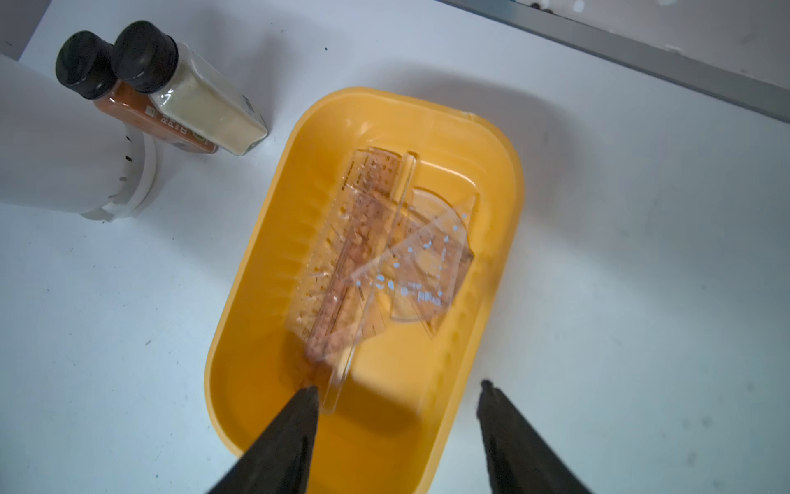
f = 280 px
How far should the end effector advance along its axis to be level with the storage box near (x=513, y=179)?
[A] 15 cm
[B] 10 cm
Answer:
B
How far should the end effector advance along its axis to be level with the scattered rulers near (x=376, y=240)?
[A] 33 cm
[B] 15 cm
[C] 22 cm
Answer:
B
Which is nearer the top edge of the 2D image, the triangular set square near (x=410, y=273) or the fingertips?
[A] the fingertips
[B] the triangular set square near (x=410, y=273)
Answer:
B
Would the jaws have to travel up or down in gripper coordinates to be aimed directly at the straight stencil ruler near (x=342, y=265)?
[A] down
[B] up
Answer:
A
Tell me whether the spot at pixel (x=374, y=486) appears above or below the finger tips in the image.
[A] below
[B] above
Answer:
A
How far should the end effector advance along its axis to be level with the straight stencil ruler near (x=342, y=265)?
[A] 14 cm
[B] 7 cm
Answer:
A
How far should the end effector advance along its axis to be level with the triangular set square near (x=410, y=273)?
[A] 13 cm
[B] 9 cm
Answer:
A
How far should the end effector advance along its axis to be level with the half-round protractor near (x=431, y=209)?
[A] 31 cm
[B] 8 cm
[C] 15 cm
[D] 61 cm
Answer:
C
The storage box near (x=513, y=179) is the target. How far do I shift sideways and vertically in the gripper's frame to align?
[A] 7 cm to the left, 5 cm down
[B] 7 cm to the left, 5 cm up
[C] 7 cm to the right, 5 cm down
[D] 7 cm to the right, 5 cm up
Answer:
D
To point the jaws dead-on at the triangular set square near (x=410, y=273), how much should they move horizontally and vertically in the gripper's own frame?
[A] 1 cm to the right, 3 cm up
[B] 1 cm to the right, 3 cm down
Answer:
B
